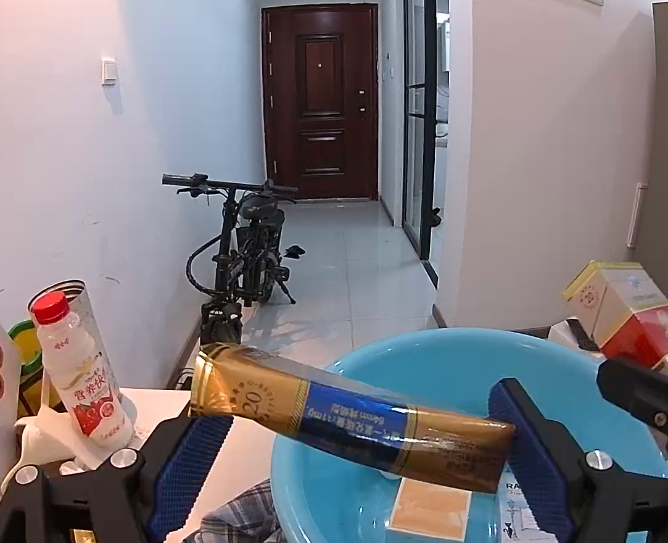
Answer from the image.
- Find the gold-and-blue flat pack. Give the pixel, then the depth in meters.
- (348, 416), 0.1 m
